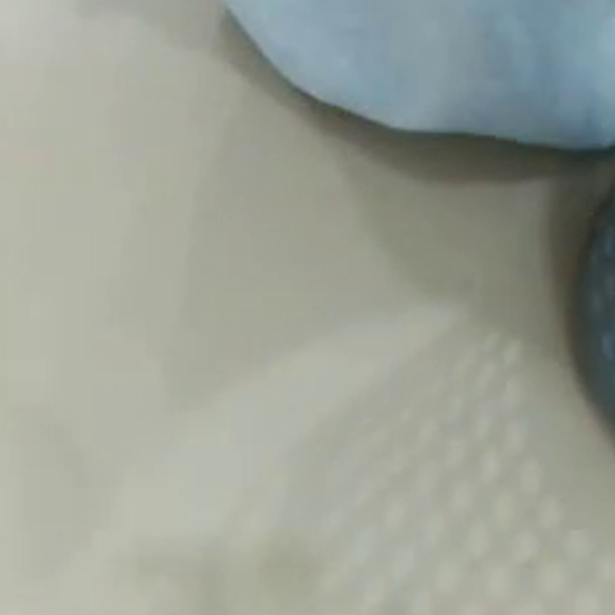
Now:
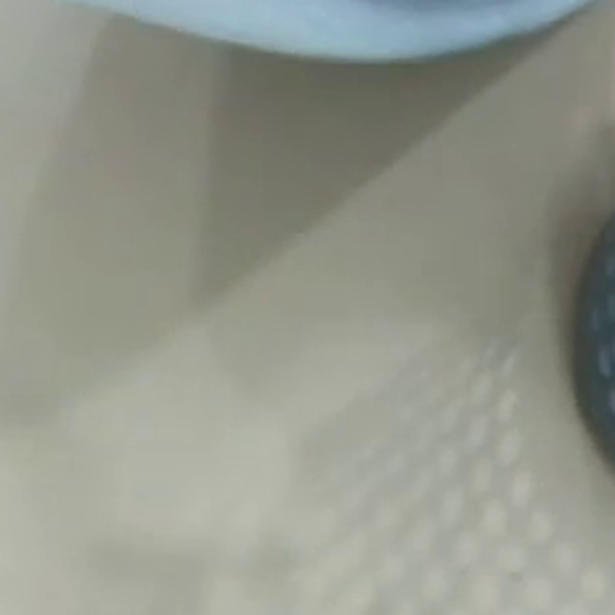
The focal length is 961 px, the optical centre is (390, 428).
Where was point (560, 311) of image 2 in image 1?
[561, 295]
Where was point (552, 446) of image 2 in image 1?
[559, 432]
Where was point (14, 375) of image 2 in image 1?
[14, 387]
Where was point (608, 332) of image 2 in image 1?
[609, 314]
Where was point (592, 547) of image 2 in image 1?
[604, 532]
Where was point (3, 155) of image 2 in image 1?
out of view
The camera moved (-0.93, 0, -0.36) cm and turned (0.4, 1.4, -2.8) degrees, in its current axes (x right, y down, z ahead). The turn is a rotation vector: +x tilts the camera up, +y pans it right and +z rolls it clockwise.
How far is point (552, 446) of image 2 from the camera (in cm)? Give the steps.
In image 1: (559, 432)
Lens distortion: small
With the camera's turn undone = (559, 432) rotated by (-0.4, -1.4, 2.8) degrees = (534, 446)
Shift in x = 534 - 552 = -18 px
Pixels from centre = 534 - 390 = 144 px
Depth = (focal length · move right - pixels from centre · move ahead) / shift = (961 · (-0.93) - 144 · (-0.36)) / (-18) = (-893.73 - (-51.84)) / (-18) = -841.89 / (-18) = 46.8 cm
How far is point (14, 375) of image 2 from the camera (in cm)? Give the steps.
In image 1: (14, 387)
Lens distortion: too large to triangulate
Depth ≈ 41.1 cm
